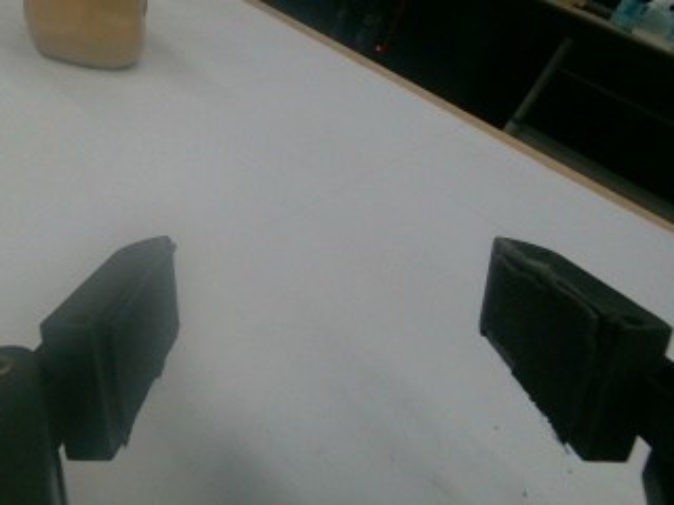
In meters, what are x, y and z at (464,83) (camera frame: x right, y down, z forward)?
(0.444, -0.599, 1.659)

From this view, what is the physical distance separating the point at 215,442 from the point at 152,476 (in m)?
0.019

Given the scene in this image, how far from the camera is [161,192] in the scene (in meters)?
0.201

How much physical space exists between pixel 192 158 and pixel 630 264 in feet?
0.938

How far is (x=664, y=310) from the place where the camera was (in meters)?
0.287

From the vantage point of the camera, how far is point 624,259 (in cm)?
32.0

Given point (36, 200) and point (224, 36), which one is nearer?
point (36, 200)

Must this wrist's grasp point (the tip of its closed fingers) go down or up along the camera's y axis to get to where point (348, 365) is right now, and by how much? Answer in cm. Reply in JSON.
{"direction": "down", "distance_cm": 3.4}

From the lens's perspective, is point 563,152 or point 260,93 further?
point 563,152

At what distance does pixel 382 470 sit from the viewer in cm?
14.1

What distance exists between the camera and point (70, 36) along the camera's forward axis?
249mm

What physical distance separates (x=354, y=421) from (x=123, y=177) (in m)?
0.145

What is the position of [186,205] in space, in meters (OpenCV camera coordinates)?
(-0.068, -0.021, 0.200)

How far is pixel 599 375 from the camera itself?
0.240 feet

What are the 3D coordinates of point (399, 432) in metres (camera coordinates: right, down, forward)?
(0.020, 0.059, 0.153)

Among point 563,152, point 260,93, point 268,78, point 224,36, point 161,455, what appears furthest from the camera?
point 563,152

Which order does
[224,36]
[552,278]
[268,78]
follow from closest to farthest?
[552,278] → [268,78] → [224,36]

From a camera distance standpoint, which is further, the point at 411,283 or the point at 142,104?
the point at 142,104

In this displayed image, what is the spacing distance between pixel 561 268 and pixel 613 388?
0.023m

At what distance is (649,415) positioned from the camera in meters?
0.072

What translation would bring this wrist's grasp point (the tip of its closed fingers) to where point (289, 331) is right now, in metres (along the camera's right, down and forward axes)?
(-0.016, 0.023, 0.055)

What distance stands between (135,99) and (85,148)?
0.210 ft

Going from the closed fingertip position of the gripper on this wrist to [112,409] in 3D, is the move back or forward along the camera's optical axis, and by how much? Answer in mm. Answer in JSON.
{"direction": "back", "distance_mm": 46}

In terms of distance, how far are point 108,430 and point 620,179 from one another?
1732 millimetres

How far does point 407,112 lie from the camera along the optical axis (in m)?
0.395

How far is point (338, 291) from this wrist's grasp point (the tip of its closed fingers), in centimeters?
8.2

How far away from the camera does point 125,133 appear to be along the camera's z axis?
0.742 feet
